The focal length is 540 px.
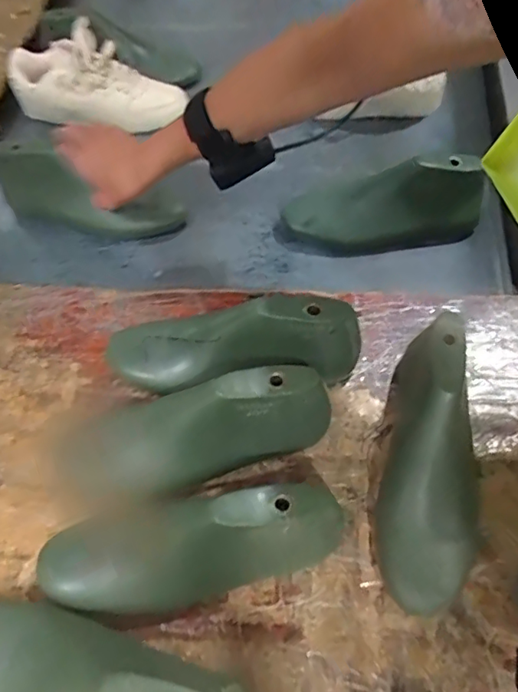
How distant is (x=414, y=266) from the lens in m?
0.677

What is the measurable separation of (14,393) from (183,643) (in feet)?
0.968

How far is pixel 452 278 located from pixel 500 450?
24.7 cm

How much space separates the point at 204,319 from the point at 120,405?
125 mm

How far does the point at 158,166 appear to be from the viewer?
0.542 meters

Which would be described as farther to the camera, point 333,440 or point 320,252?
point 320,252

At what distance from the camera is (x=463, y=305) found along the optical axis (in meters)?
0.595

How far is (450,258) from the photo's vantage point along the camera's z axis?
674 mm

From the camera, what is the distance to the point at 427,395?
461 mm

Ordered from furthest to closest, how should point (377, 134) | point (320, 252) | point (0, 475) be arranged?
1. point (377, 134)
2. point (320, 252)
3. point (0, 475)

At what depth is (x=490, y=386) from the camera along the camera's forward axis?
0.538 m

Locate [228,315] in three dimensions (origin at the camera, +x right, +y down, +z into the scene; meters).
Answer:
(-0.028, -0.028, 0.500)

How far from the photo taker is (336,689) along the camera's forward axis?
419mm

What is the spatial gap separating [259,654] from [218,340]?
0.871 ft

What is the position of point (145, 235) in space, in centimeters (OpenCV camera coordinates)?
(-14.2, -13.8, 68.2)

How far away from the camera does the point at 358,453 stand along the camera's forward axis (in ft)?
1.681

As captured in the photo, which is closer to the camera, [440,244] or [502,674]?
[502,674]

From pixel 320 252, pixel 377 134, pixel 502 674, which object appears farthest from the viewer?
pixel 377 134

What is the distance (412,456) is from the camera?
1.483 ft

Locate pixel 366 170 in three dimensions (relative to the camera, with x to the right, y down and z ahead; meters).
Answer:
(0.149, -0.243, 0.752)

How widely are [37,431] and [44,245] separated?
25.6 centimetres

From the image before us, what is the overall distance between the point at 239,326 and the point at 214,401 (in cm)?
8.4
